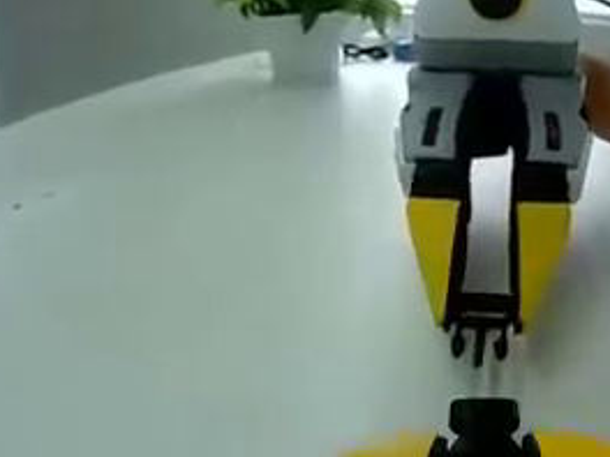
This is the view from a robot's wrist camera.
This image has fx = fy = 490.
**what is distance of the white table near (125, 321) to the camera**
It's 0.216 m away.

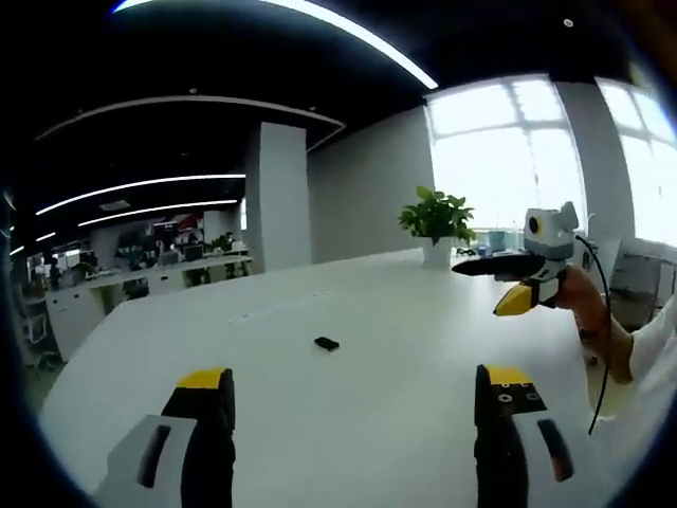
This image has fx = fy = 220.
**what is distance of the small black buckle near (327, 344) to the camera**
It's 0.314 m away.

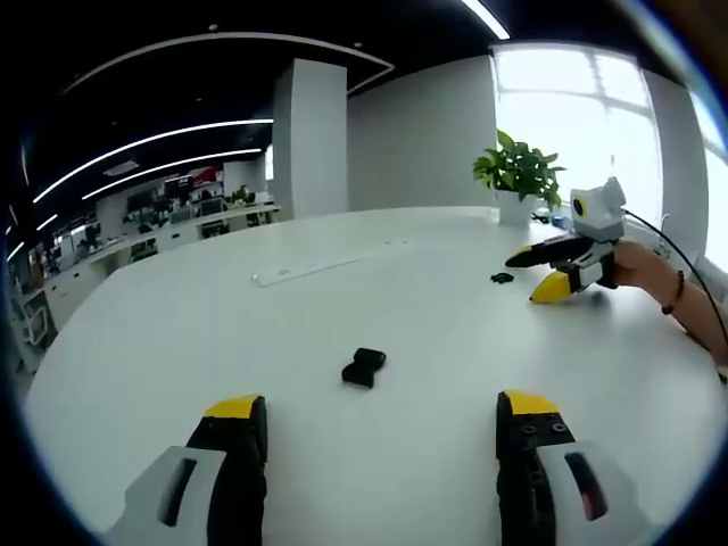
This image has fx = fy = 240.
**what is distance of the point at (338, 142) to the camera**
It's 2.476 m away.

